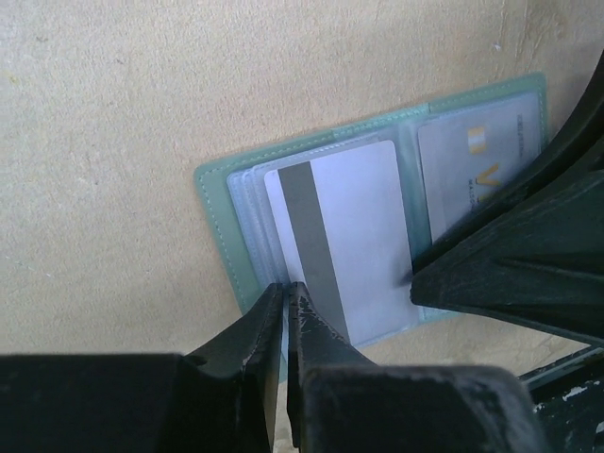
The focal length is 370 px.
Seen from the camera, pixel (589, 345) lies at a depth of 8.6 inches.
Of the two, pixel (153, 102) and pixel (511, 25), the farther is pixel (511, 25).
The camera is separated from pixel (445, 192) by 6.5 inches.
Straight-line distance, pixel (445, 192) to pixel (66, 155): 6.1 inches.
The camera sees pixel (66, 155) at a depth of 5.2 inches.
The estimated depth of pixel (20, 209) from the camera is 5.3 inches.
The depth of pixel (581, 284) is 5.0 inches.
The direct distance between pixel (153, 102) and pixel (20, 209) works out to 2.5 inches.
